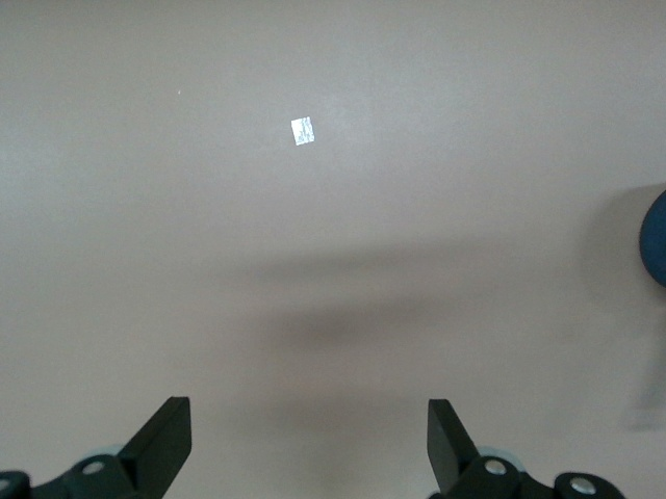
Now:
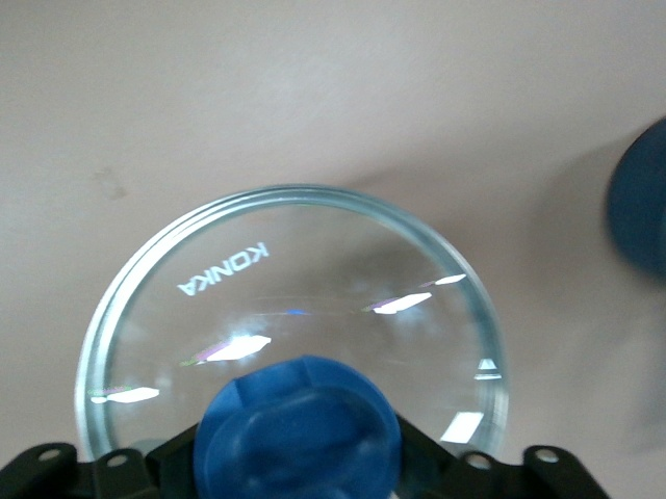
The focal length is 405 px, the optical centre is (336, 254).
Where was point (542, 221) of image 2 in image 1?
[597, 229]
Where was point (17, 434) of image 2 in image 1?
[151, 311]
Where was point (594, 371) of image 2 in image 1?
[612, 354]
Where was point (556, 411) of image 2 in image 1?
[578, 381]
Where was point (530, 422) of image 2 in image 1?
[556, 387]
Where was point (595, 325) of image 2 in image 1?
[620, 317]
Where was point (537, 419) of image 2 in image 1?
[562, 385]
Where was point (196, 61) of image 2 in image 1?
[392, 64]
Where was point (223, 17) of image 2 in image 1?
[420, 40]
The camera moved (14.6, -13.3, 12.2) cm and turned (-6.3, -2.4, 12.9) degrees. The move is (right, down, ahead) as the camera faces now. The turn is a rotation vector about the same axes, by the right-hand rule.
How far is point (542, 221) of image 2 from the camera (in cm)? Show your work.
Match in image 1: (597, 229)
Lens distortion: small
Without the rotation = (597, 229) rotated by (6.3, 2.4, -12.9) degrees = (609, 120)
Shift in y = 120 - 221 = -101 px
Pixels from centre = 120 - 254 = -134 px
Depth = (focal length × move down - pixels from centre × move ahead) / shift = (405 × (-13.3) - (-134) × 12.2) / (-101) = (-5386.5 - (-1634.8)) / (-101) = -3751.7 / (-101) = 37.1 cm
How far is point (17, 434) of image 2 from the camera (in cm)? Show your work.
Match in image 1: (151, 311)
Lens distortion: small
Without the rotation = (151, 311) rotated by (6.3, 2.4, -12.9) degrees = (185, 302)
Shift in x = 185 - 17 = 168 px
Pixels from centre = 185 - 336 = -151 px
Depth = (focal length × move right - pixels from centre × move ahead) / shift = (405 × 14.6 - (-151) × 12.2) / 168 = (5913 - (-1842.2)) / 168 = 7755.2 / 168 = 46.2 cm
